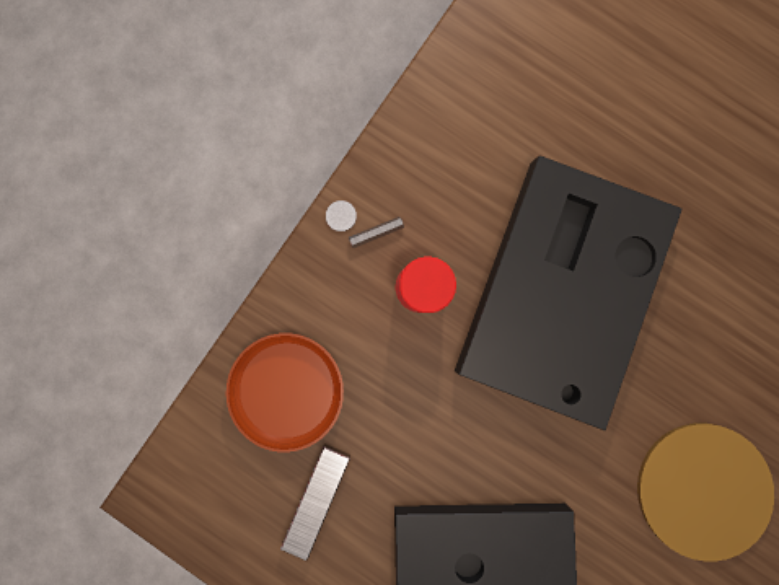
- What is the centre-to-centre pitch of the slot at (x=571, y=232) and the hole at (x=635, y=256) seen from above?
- 4.3cm
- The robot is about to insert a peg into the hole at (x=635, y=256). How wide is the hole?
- 2.6cm
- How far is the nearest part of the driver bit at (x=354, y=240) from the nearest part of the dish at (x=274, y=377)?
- 6.6cm
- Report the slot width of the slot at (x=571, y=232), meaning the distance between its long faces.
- 2.0cm
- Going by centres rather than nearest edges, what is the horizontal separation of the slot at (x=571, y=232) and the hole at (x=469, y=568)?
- 21.8cm
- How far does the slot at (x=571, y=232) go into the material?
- 1.2cm
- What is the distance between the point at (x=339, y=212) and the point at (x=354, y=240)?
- 2.2cm
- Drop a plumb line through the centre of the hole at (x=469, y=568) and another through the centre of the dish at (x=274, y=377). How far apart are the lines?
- 15.7cm
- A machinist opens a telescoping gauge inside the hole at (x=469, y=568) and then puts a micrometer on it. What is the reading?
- 1.8cm
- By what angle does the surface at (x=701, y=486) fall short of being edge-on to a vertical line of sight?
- 90 deg
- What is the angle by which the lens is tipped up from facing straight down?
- 3 deg
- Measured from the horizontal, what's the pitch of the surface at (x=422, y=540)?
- 0 deg
